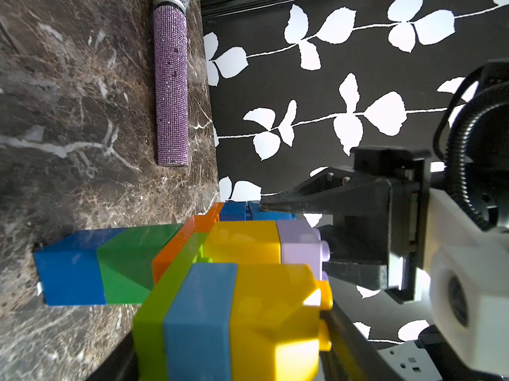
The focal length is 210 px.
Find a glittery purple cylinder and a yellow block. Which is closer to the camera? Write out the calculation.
Glittery purple cylinder: pixel (170, 37), depth ≈ 26.0 cm
Yellow block: pixel (244, 242), depth ≈ 10.5 cm
Depths: 10.5 < 26.0
Answer: yellow block
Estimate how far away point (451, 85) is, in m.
0.551
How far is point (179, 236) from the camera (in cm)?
12.1
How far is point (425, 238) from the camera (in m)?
0.139
